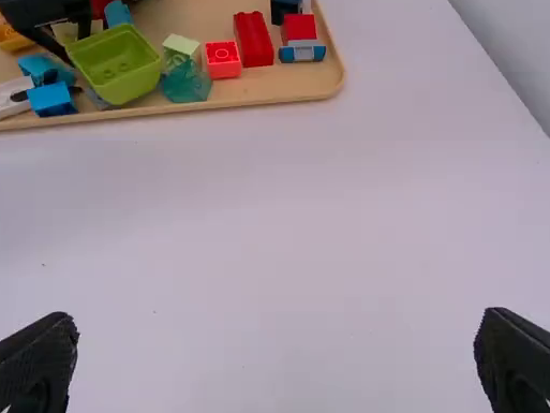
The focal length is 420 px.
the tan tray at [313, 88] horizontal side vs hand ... right
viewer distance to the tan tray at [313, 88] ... 42.7 cm
